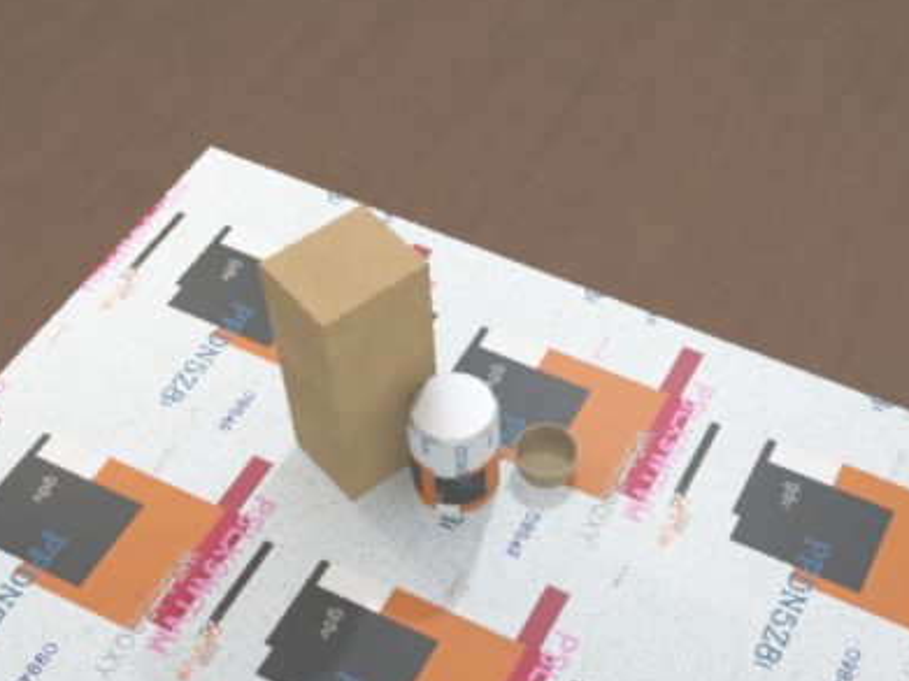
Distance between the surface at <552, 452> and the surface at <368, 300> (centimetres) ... 26
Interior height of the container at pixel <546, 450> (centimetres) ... 2
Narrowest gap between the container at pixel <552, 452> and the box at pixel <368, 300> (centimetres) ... 7
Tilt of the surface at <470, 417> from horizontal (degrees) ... 0
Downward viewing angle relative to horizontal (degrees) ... 50
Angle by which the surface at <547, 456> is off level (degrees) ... 1
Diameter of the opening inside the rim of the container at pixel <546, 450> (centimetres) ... 5
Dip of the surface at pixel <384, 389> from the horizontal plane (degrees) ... 90
